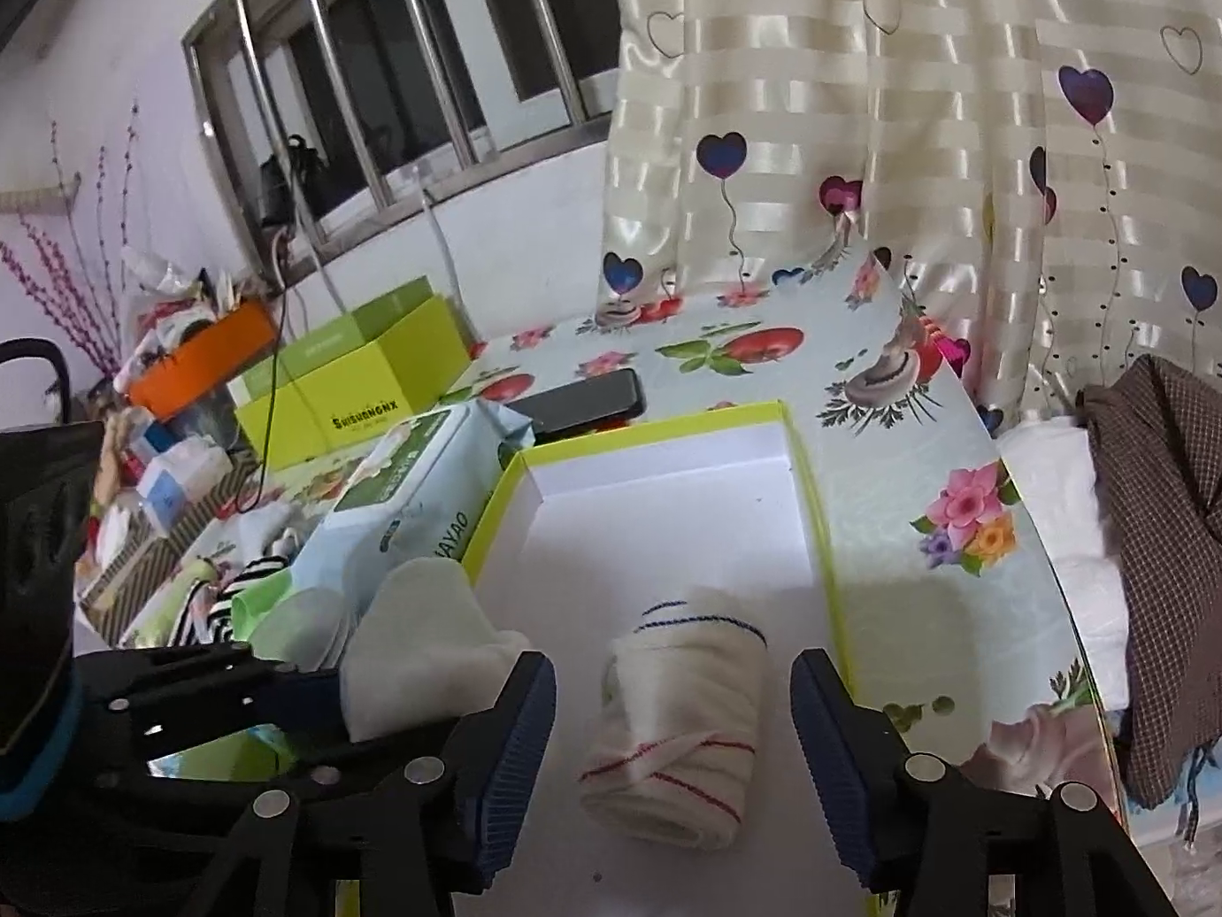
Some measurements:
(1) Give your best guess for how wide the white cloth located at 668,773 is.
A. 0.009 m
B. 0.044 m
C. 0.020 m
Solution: B. 0.044 m
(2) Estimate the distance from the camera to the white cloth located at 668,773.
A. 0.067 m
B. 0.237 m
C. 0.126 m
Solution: C. 0.126 m
